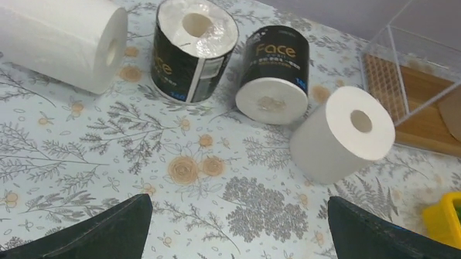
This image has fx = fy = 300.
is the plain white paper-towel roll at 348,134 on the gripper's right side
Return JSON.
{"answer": true}
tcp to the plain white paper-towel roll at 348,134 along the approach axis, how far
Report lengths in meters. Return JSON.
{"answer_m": 0.197}
